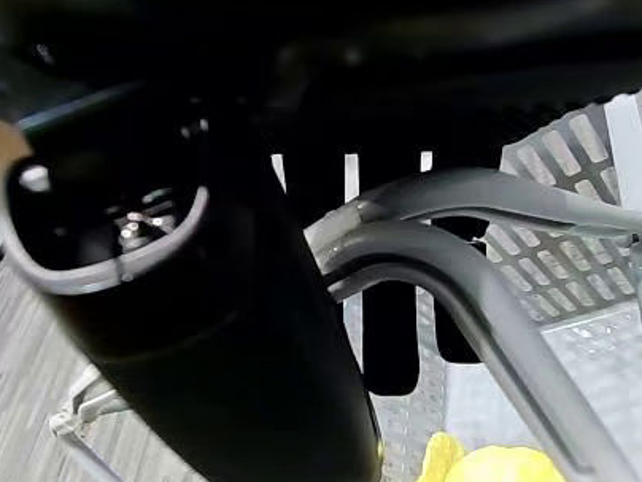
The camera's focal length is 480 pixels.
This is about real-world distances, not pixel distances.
d(point (x=388, y=260), point (x=166, y=226)): 4 cm
point (x=309, y=474) camera depth: 7 cm
far object point (x=50, y=479) vs point (x=166, y=226): point (x=50, y=479)
